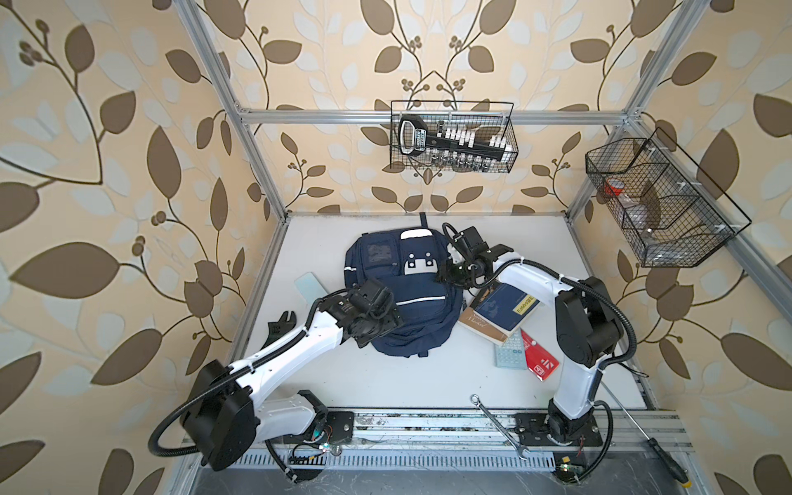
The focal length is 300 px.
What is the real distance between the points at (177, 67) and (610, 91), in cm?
115.0
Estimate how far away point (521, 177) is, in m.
1.124
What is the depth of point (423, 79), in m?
0.869
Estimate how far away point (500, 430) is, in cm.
74.8
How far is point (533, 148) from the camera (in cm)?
103.6
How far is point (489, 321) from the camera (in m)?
0.890
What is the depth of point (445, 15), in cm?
75.5
